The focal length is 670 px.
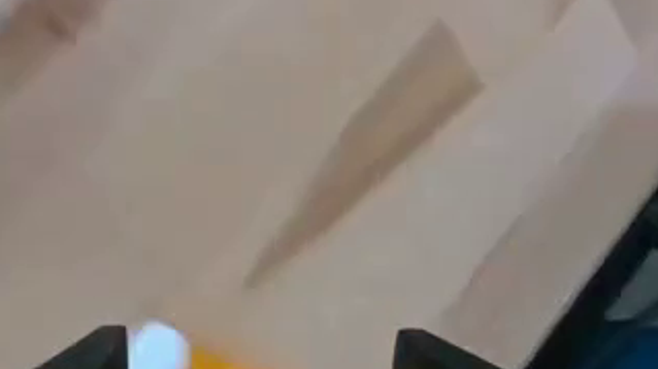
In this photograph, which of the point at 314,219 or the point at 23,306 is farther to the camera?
the point at 314,219

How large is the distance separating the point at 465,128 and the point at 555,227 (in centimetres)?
6.4

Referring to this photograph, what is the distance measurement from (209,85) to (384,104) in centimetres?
6.4

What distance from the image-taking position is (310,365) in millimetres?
226

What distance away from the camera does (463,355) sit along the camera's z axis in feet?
0.319

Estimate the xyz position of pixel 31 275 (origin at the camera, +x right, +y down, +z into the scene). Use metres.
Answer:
(-0.081, 0.025, 0.172)

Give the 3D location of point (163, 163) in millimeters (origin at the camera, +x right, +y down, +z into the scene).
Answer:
(-48, -6, 191)

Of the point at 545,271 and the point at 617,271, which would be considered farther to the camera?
the point at 617,271

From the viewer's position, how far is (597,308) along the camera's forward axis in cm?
30.4

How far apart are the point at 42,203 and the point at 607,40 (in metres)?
0.228

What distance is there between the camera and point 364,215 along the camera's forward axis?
0.762ft

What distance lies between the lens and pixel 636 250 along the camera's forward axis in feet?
1.028

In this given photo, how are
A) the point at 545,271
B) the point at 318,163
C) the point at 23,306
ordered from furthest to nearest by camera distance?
1. the point at 545,271
2. the point at 318,163
3. the point at 23,306

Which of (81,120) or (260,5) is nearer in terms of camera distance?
(81,120)

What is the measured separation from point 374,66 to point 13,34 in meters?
0.114

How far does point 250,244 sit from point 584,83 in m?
0.156

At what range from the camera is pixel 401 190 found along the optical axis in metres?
0.240

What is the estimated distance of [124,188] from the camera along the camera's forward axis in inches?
7.28

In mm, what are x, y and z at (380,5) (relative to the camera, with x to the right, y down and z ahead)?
(15, -58, 228)

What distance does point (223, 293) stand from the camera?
0.205 m

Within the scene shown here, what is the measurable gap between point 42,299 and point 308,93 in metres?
0.103

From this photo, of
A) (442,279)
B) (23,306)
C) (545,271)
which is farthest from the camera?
(545,271)

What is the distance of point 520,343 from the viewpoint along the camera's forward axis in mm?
282
